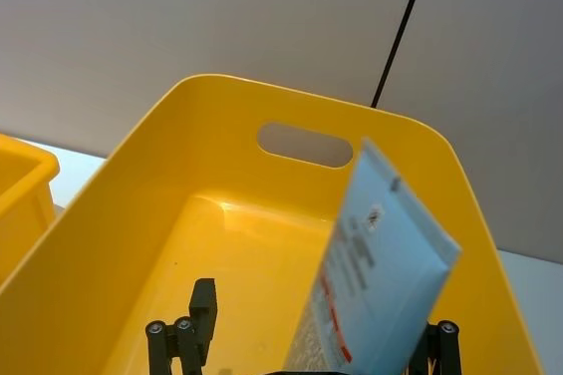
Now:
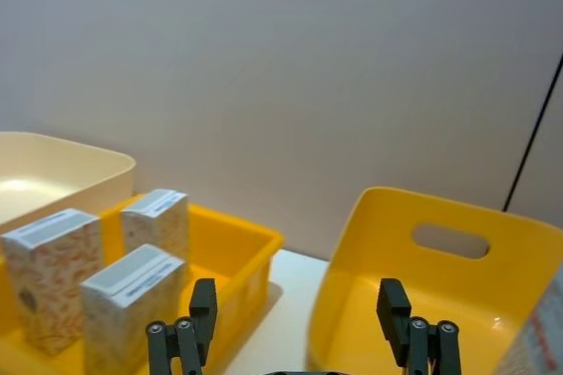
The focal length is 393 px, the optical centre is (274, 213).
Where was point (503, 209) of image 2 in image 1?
[372, 103]
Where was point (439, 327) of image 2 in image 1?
on the gripper
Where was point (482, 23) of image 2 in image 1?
out of view
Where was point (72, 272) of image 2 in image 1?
out of view
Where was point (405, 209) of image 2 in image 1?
[245, 105]
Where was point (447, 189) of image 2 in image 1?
[303, 75]
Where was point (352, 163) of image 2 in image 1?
[168, 33]
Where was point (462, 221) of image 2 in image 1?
[320, 121]
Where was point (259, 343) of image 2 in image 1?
hidden
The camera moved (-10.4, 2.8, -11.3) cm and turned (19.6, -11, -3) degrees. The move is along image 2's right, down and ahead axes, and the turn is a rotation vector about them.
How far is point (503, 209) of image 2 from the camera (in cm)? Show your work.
In image 1: (372, 103)
Lens distortion: small
With the camera's turn undone = (372, 103) rotated by (-19.6, 11, 3) degrees = (455, 245)
Disparity in x = 455 − 503 = -48 px
Pixels from centre = 455 − 274 = 181 px
Depth = (focal length × move right − pixels from centre × move ahead) ÷ disparity = (393 × (-10.4) − 181 × (-11.3)) ÷ (-48) = (-4087.2 − (-2045.3)) ÷ (-48) = -2041.9 ÷ (-48) = 42.5 cm
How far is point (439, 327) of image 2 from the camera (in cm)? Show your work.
In image 1: it moves with the camera, so can't triangulate
Depth ≈ 14.7 cm
